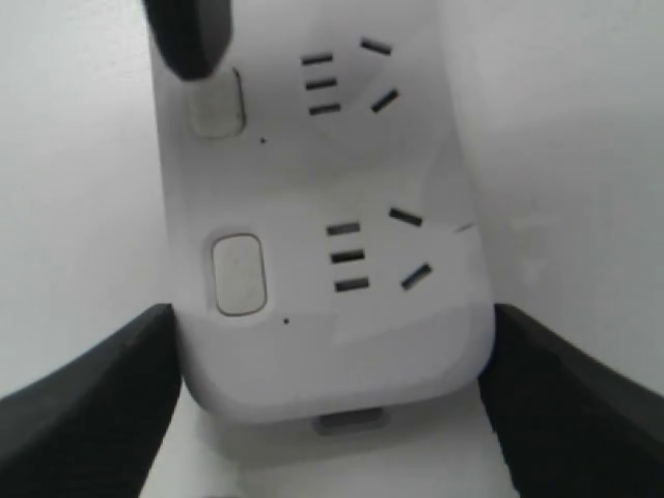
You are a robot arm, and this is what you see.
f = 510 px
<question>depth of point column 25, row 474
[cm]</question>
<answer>About 6.2 centimetres.</answer>
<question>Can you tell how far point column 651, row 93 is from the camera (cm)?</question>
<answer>About 14.9 centimetres from the camera.</answer>
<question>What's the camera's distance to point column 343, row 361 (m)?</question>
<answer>The camera is 0.105 metres from point column 343, row 361.</answer>
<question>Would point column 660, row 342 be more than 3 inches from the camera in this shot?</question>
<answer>yes</answer>
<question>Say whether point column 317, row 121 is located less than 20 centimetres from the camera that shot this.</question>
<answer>yes</answer>
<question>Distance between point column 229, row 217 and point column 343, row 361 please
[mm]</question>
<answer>I'd say 40 millimetres.</answer>
